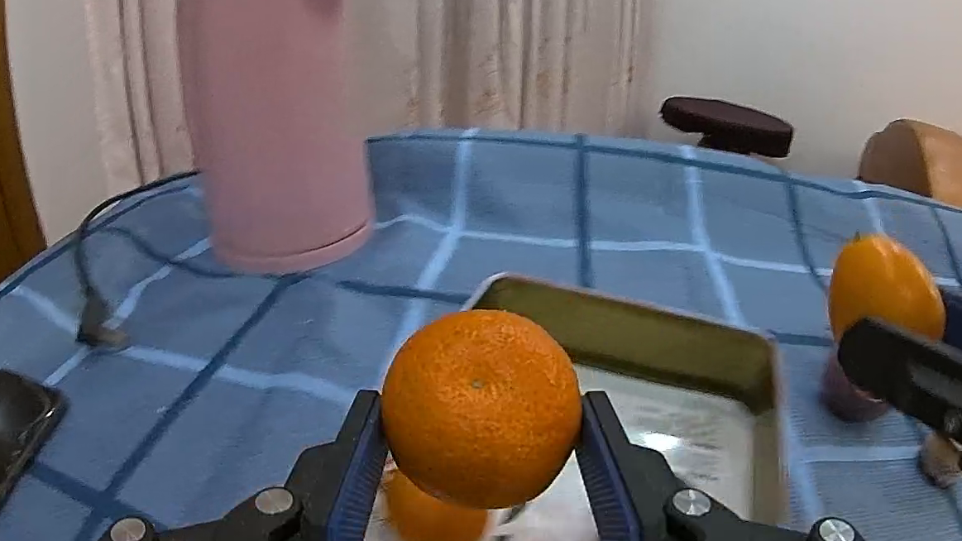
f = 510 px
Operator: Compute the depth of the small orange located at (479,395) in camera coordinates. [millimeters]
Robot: About 100 mm from the camera.
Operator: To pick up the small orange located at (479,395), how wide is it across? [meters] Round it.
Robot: Roughly 0.04 m.
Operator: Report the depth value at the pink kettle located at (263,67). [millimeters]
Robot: Roughly 289 mm from the viewpoint.
